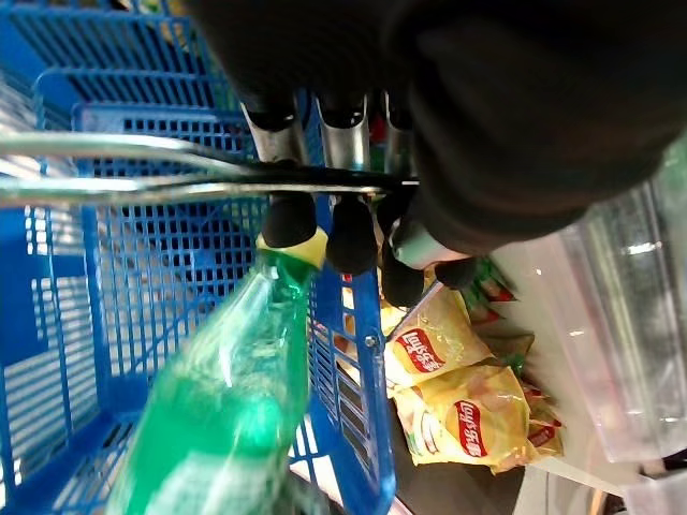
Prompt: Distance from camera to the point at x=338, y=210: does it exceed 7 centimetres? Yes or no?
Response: Yes.

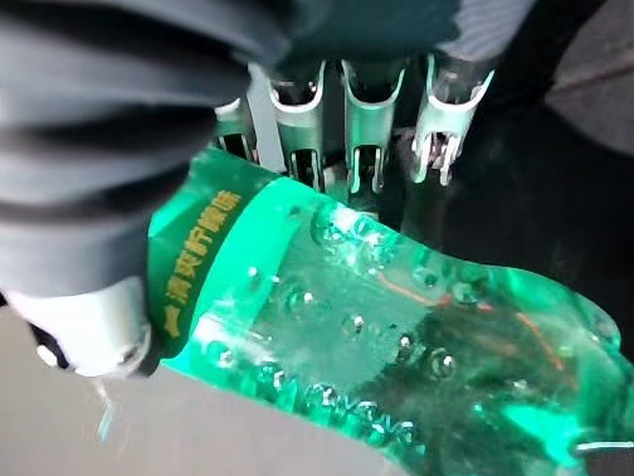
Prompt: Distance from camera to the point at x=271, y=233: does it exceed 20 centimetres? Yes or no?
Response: No.

